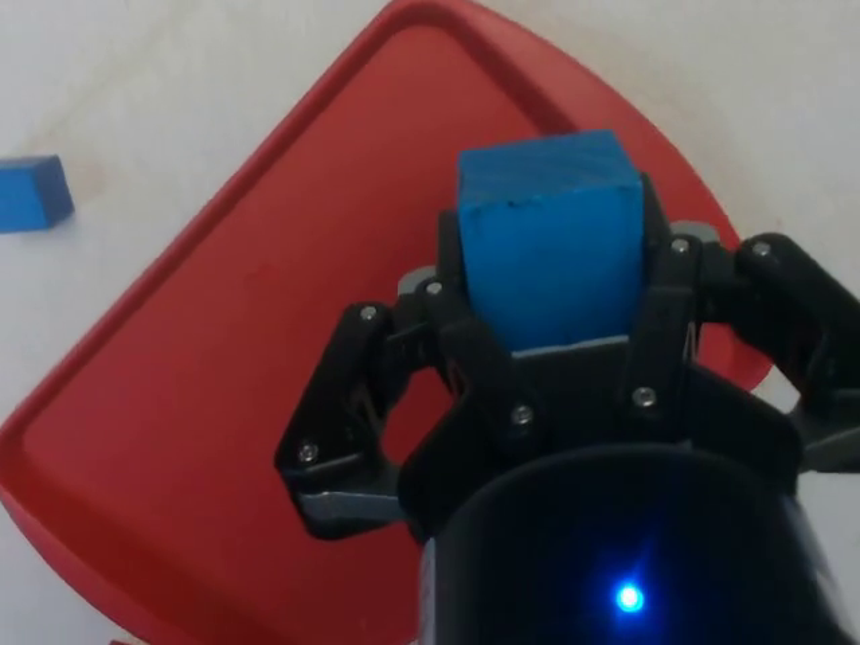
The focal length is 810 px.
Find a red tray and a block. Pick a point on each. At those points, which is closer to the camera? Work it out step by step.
Red tray: pixel (139, 480), depth: about 45.5 cm
Block: pixel (34, 188), depth: about 35.4 cm
Compare the depths: 35.4 < 45.5
Closer: block
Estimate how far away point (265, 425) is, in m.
0.439
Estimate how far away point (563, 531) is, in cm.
11.5
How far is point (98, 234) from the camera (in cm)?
39.4
